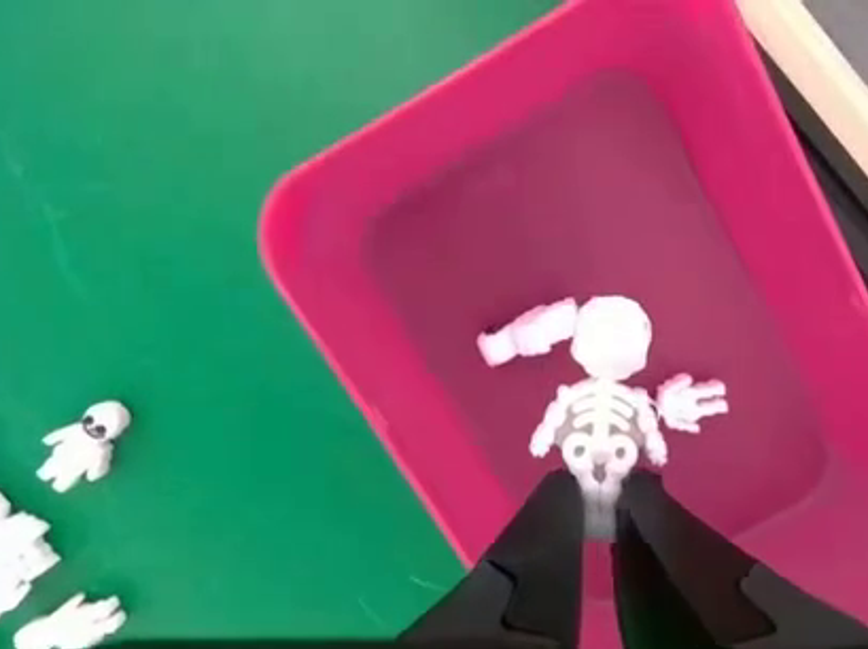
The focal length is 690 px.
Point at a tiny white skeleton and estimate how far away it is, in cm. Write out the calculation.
Position in the image: (83, 442)
Edge pixels: (40, 478), (127, 421)
Size in pixels = √((127 − 40)² + (478 − 421)²) = 104 px
True size ≈ 3.6 cm
Distance = focal length × true size ÷ size in pixels = 690 × 3.6 ÷ 104 = 23.9 cm
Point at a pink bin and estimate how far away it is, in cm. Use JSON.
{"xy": [586, 170], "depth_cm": 22.1}
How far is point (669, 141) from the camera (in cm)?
21.9
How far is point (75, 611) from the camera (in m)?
0.251
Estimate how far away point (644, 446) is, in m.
0.115
